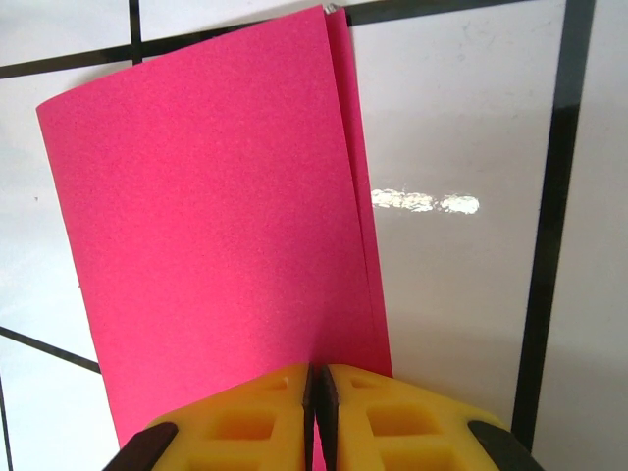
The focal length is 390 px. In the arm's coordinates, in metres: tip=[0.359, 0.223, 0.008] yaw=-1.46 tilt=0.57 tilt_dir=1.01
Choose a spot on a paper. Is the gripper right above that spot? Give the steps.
Paper: at (214, 215)
Where the gripper would land: (322, 382)
Gap right in the image ≈ -0.026 m
Gap up in the image ≈ 0.041 m
Image right, in the arm's axes = (cos(yaw), sin(yaw)) = (cos(-1.46), sin(-1.46)) = (0.111, -0.994)
Image up, in the arm's axes = (-sin(yaw), cos(yaw)) = (0.994, 0.111)
Move = gap right × image right + gap up × image up = -0.026 × (0.111, -0.994) + 0.041 × (0.994, 0.111) = (0.038, 0.030) m
New position = tip + move = (0.359, 0.223) + (0.038, 0.030) = (0.397, 0.253) m
Length of the move = √(0.038² + 0.030²) = 0.048 m
Lined up (within 0.02 m)? 0.048 ≥ 0.02, so no
